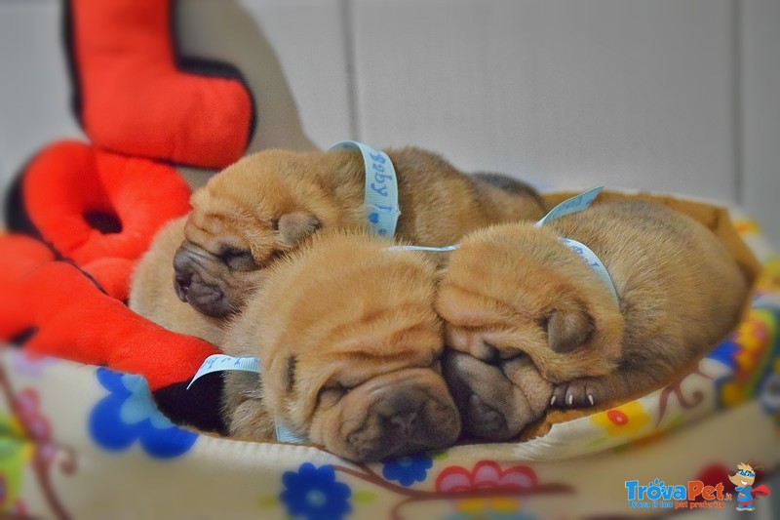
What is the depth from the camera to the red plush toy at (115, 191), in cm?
80.8
